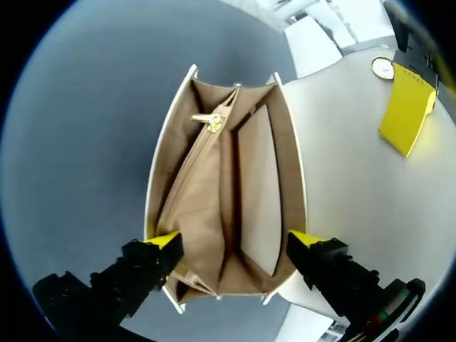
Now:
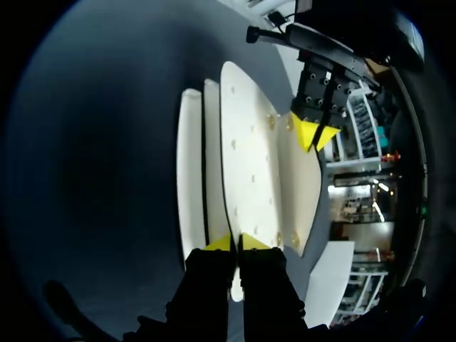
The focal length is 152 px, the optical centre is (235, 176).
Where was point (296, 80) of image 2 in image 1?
[305, 78]
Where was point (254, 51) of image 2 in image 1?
[252, 47]
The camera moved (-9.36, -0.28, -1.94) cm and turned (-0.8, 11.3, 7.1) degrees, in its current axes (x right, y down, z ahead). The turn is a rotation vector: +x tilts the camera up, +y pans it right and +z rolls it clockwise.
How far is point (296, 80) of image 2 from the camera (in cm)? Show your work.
Same point in image 1: (305, 78)
Lens distortion: too large to triangulate
Depth by eye ≈ 36.9 cm
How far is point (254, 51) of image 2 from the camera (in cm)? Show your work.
Same point in image 1: (252, 47)
Lens distortion: too large to triangulate
Depth by eye ≈ 26.9 cm
